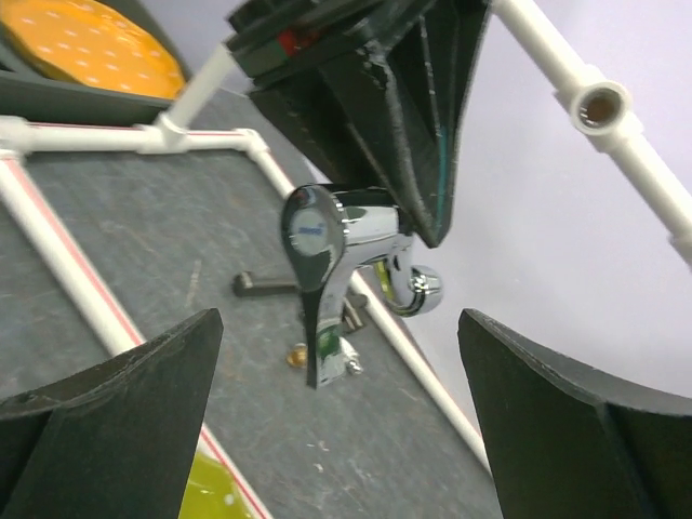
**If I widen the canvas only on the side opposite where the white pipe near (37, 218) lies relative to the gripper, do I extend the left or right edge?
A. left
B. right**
B

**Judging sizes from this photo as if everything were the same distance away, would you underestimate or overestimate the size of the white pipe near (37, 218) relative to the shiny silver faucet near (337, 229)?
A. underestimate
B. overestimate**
A

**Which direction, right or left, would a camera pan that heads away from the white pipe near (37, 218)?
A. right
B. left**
A

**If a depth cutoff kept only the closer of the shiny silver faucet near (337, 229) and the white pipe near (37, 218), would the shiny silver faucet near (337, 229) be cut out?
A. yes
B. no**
B

